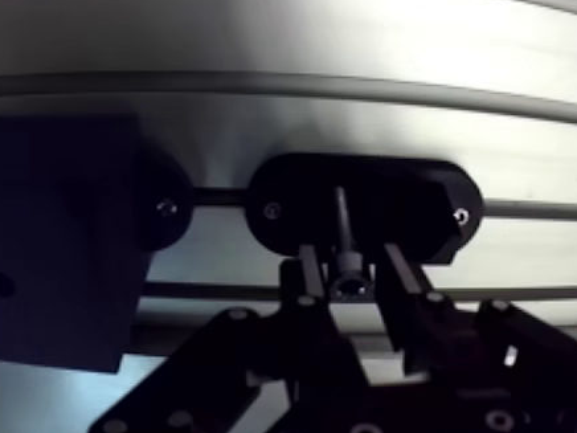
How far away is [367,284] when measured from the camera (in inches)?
6.74

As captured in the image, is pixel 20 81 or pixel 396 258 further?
pixel 20 81

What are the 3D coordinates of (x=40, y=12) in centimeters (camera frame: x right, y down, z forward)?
(-9.7, -8.1, 17.2)

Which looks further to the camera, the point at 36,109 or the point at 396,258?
the point at 36,109

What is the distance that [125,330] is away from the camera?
0.582ft

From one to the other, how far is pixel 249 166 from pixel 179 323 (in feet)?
0.31

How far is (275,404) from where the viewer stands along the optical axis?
263 millimetres

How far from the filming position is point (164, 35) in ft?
0.59

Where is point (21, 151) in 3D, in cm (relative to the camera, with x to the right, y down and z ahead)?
(-9.3, -2.3, 15.9)

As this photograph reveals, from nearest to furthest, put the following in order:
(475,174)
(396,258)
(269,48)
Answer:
(396,258)
(269,48)
(475,174)

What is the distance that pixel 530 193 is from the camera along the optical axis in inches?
8.70

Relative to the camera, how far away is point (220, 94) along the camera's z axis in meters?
0.20

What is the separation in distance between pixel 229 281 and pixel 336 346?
0.13 m

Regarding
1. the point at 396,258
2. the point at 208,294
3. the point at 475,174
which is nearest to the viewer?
the point at 396,258

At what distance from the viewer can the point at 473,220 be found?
21.3cm

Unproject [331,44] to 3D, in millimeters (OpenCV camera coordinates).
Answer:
(17, -66, 187)

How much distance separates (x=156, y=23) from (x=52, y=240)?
92mm

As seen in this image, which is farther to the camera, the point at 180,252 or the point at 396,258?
the point at 180,252

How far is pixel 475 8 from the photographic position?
18.1cm

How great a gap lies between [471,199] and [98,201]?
0.15m

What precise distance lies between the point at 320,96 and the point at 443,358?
0.408ft

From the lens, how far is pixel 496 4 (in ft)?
0.59

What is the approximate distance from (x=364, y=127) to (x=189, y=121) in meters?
0.07
